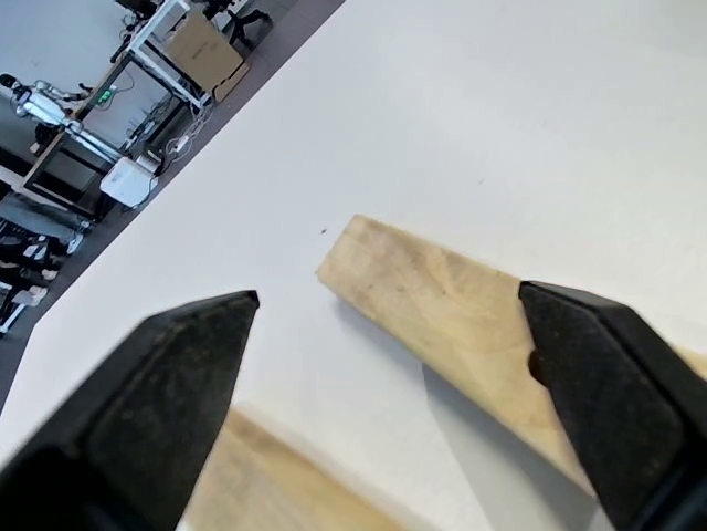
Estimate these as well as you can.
Q: Please give distance of point (539, 376) from point (358, 184). Give it in centimeters. Roughly is fine. Tell me briefly.
A: 15 centimeters
Q: Which of point (539, 376) and point (436, 345) is at the greater distance from the camera? Tell me briefly.
A: Farther: point (436, 345)
Q: Estimate depth: point (358, 184). Give it in centimeters. Roughly is fine. Answer in a sentence.
A: Point (358, 184) sits about 20 centimeters away.
Q: how far away is point (557, 341) from the camera in this shot
Give it in centimeters. Roughly is fine. Answer in a sentence.
A: It's about 8 centimeters away.
Q: If I'm looking through this camera, how far away is point (380, 230)? Give it in centimeters. Roughly is fine. Tell me briefly.
A: 15 centimeters.
Q: When you look at this photo, can you tell me which of the two, point (513, 385) or point (267, 389), is positioned farther away from the camera that took it? Answer in a sentence.
A: Point (267, 389) is the farther one.
